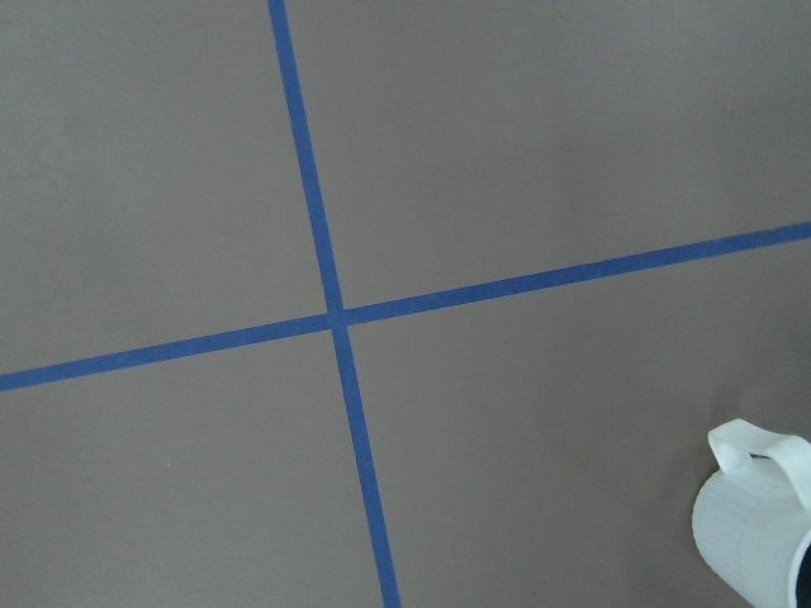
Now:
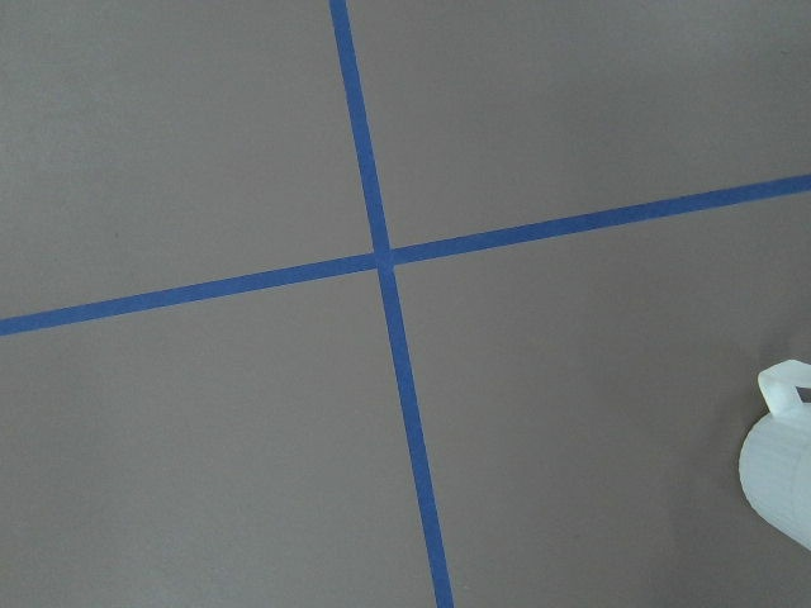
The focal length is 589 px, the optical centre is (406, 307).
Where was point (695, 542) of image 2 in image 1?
[650, 601]
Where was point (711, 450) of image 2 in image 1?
[665, 507]
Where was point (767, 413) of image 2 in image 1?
[717, 470]
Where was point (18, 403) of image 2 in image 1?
out of view
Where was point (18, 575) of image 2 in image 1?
out of view
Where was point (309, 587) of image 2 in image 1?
out of view
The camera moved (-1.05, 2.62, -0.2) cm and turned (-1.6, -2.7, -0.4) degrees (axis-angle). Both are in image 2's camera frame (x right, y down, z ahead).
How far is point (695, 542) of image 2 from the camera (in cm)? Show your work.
Match in image 1: (650, 601)
Lens distortion: small
With the camera's turn undone = (650, 601) rotated by (1.6, 2.7, 0.4) degrees = (678, 588)
Shift in y = 588 - 542 = 46 px
Pixels from centre = 588 - 307 = 281 px
Depth = (focal length * move down - pixels from centre * move ahead) / shift = (589 * 2.62 - 281 * (-0.2)) / 46 = (1543.18 - (-56.2)) / 46 = 1599.38 / 46 = 34.8 cm
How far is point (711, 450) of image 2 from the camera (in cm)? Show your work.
Match in image 1: (665, 507)
Lens distortion: small
With the camera's turn undone = (665, 507) rotated by (1.6, 2.7, 0.4) degrees = (695, 495)
Shift in y = 495 - 450 = 45 px
Pixels from centre = 495 - 307 = 188 px
Depth = (focal length * move down - pixels from centre * move ahead) / shift = (589 * 2.62 - 188 * (-0.2)) / 45 = (1543.18 - (-37.6)) / 45 = 1580.78 / 45 = 35.1 cm
